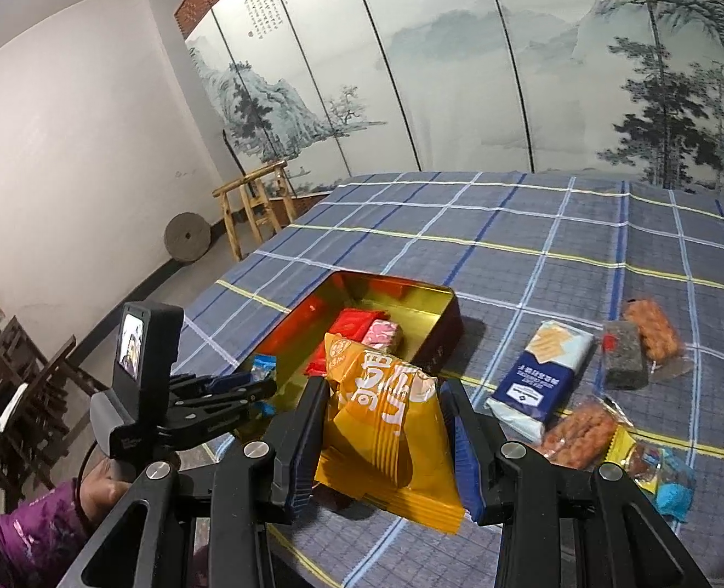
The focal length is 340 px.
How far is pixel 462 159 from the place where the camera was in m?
1.22

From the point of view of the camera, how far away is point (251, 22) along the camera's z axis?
4.287ft

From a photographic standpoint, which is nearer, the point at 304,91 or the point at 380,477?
the point at 380,477

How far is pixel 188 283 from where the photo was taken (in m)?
2.61

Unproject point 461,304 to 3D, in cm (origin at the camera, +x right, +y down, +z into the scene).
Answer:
(11.6, 1.2, 38.2)

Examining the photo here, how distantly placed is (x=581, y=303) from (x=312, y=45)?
1587 mm

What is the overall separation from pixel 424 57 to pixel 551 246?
101.3 cm

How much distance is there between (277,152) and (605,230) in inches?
76.56

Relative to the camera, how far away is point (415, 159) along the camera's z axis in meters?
1.36

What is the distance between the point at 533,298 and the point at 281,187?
1.35 metres

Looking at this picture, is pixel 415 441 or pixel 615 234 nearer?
pixel 415 441

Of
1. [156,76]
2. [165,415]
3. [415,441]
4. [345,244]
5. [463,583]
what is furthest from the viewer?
[156,76]

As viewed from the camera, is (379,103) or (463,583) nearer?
(463,583)

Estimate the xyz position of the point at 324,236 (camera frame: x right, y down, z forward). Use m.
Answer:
(-0.074, -0.114, 0.661)

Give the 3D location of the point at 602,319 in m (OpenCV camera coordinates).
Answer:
(0.248, 0.026, 0.285)

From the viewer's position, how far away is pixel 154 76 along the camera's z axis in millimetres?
2225

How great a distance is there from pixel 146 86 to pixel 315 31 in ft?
7.17

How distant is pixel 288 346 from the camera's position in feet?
1.30

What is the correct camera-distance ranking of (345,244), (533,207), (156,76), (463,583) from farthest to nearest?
1. (156,76)
2. (345,244)
3. (533,207)
4. (463,583)

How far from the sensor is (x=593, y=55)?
0.63 meters

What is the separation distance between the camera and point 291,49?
52.65 inches

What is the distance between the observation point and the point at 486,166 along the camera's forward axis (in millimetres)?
1171

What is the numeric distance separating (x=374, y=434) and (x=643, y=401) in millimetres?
262
